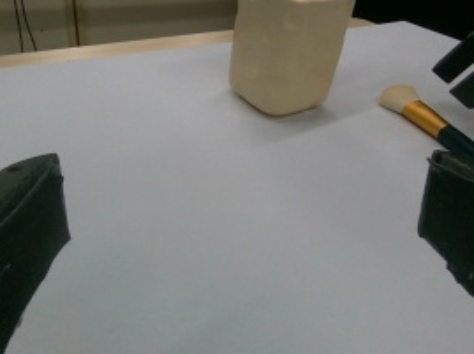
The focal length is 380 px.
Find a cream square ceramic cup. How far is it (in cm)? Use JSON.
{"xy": [288, 32], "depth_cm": 30.7}
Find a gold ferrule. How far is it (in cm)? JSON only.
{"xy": [418, 111], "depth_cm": 36.4}
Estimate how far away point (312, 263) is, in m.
0.221
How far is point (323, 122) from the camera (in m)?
0.360
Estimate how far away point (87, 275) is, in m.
0.202
